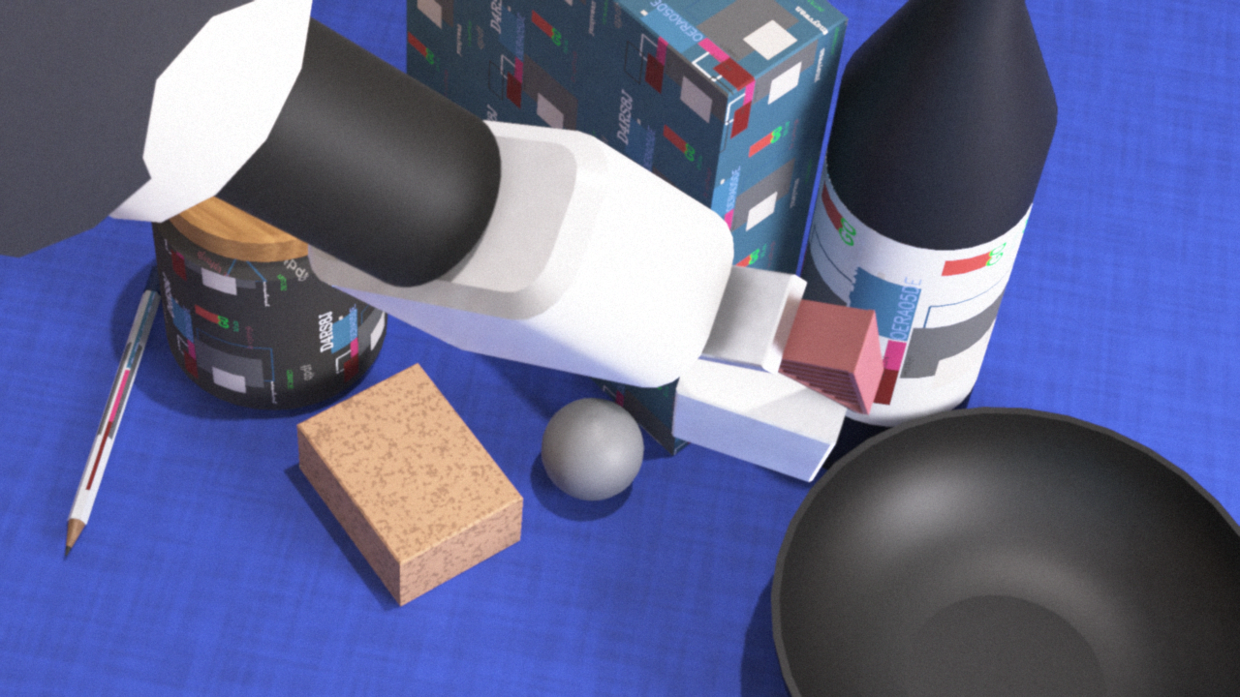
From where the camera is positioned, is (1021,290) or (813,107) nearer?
(813,107)

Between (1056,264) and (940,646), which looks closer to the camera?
(940,646)

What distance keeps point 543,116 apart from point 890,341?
152 mm

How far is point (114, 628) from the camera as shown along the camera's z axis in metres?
0.933

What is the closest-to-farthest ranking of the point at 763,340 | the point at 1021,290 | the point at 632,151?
the point at 763,340 < the point at 632,151 < the point at 1021,290

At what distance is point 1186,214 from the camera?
1.087 m

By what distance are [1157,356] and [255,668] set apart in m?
0.394

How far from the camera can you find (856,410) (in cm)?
62.5

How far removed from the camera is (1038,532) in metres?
0.972

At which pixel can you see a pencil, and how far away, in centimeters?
(113, 409), 98.2 centimeters

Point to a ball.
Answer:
[592,449]

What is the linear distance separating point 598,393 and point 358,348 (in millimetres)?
99

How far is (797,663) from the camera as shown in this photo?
2.994 feet

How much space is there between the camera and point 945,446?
963 mm

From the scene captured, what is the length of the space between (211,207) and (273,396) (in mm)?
98

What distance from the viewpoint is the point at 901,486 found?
962mm

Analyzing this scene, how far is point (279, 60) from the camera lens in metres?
0.493

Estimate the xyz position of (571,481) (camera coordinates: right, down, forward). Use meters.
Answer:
(-0.019, 0.051, 0.957)

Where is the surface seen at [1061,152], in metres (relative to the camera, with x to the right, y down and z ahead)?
(0.195, -0.087, 1.103)
